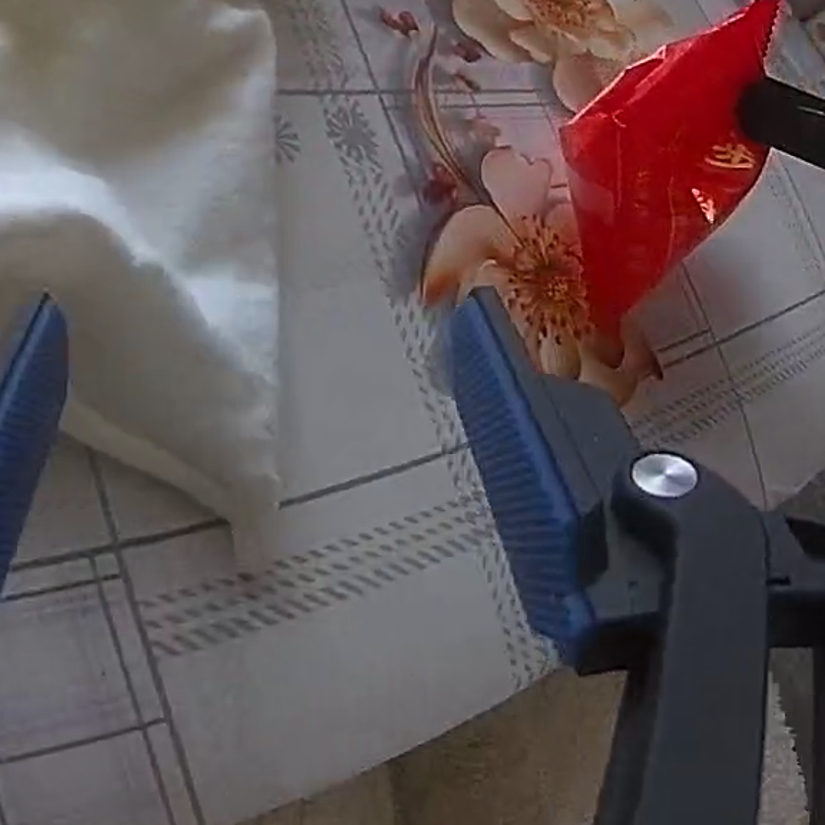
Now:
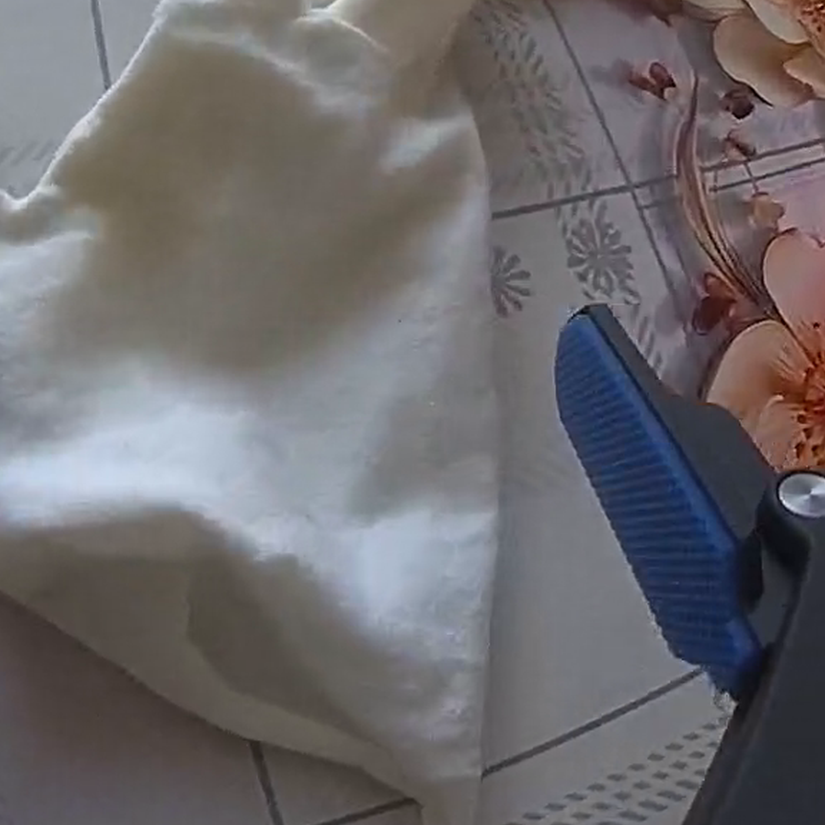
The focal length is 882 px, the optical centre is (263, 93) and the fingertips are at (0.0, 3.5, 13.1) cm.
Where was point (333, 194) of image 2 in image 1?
[173, 39]
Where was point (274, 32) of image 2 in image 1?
out of view
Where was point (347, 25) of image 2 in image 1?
out of view
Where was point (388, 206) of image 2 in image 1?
[209, 58]
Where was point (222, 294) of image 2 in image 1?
[87, 99]
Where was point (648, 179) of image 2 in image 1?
[392, 89]
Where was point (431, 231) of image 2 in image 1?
[236, 83]
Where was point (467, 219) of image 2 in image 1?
[261, 81]
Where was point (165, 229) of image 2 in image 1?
[49, 45]
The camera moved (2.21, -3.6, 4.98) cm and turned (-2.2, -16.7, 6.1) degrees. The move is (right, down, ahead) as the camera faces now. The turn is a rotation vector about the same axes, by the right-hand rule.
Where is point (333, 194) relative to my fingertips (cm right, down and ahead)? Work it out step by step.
Match in image 1: (173, 39)
Lens distortion: small
Without the rotation = (173, 39) rotated by (2.2, 16.7, -6.1) degrees = (425, 0)
Parallax in y = 0 − 194 = -194 px
Pixels from centre = 0 − 93 = -93 px
Depth = (focal length × move down − pixels from centre × move ahead) ÷ parallax = (882 × (-3.6) − (-93) × 4.98) ÷ (-194) = (-3175.2 − (-463.14)) ÷ (-194) = -2712.06 ÷ (-194) = 14.0 cm
Right of the camera = (x − centre x) × depth ÷ focal length = (333 − 263) × 14.0 ÷ 882 = 1.1 cm
Down from the camera = (y − centre y) × depth ÷ focal length = (194 − 93) × 14.0 ÷ 882 = 1.6 cm
From the fingertips = (right, down, depth) − fingertips = (1.1, 1.6, 14.0) − (0.0, 3.5, 13.1) = (1.1, -1.9, 0.9) cm
Between the fingers? maybe
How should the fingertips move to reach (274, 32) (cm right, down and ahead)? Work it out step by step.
Match in image 1: out of view, so can't triangulate
Depth by eye ≈ 14.1 cm
Right of the camera = (x − centre x) × depth ÷ focal length = (274 − 263) × 14.1 ÷ 882 = 0.2 cm
Down from the camera = (y − centre y) × depth ÷ focal length = (32 − 93) × 14.1 ÷ 882 = -1.0 cm
From the fingertips = (right, down, depth) − fingertips = (0.2, -1.0, 14.1) − (0.0, 3.5, 13.1) = (0.2, -4.5, 1.0) cm
Between the fingers? no
